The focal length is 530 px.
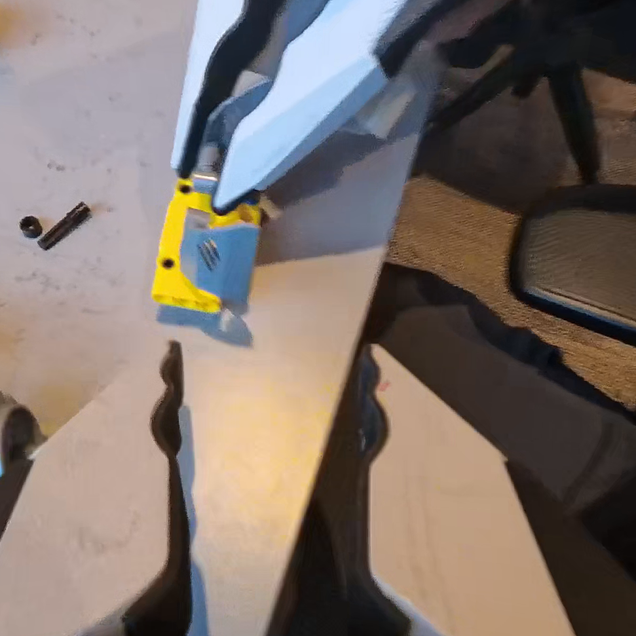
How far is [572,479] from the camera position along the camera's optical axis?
268 millimetres

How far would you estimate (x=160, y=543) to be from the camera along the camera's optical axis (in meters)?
0.071

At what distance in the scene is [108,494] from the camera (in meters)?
0.079

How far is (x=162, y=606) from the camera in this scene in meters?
0.063

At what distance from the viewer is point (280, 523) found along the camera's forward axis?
0.540 ft

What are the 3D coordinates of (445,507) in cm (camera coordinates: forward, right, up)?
(8.1, 2.0, -3.1)

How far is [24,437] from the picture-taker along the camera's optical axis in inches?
5.74

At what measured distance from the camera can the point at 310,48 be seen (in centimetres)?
16.3

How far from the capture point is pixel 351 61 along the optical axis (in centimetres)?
15.7

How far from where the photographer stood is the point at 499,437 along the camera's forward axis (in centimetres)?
27.8
